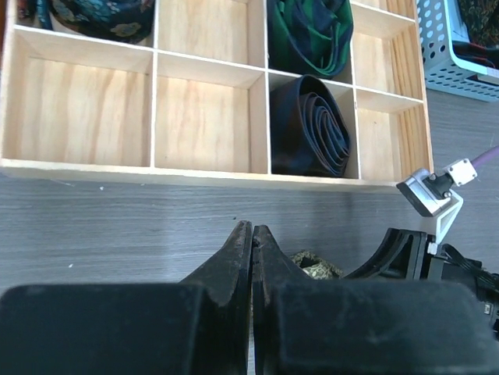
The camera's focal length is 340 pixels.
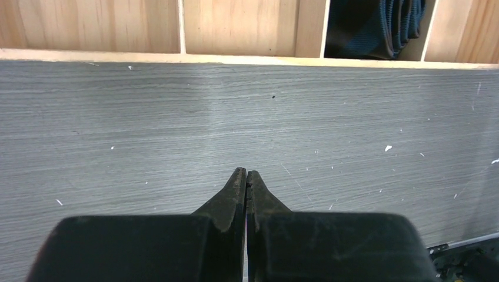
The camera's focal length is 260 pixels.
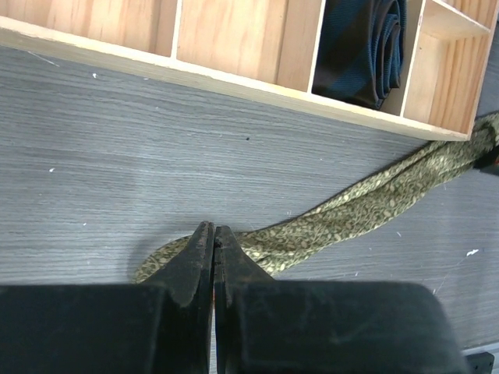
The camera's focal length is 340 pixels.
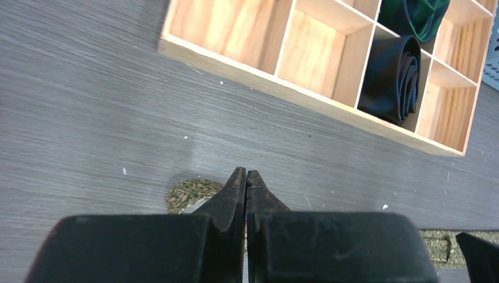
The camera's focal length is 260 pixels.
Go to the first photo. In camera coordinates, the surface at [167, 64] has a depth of 32.4 cm.
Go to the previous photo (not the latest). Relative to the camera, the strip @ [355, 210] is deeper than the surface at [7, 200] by 15.8 cm.
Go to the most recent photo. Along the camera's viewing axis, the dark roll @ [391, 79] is 28.6 cm out.
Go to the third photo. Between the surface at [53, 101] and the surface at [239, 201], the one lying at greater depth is the surface at [239, 201].
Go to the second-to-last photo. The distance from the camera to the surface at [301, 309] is 3.3 cm.
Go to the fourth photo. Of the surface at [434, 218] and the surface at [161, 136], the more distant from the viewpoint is the surface at [434, 218].
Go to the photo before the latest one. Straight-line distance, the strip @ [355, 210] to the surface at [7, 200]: 31.6 cm.
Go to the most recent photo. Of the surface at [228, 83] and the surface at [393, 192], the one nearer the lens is the surface at [228, 83].
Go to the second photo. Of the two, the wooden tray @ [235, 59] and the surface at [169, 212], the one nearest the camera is the wooden tray @ [235, 59].
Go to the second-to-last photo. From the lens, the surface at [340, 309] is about 3.3 cm away.
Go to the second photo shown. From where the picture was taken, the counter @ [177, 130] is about 23.7 cm away.
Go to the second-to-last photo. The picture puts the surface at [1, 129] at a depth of 20.2 cm.
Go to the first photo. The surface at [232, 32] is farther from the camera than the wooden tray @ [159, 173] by 9.9 cm.
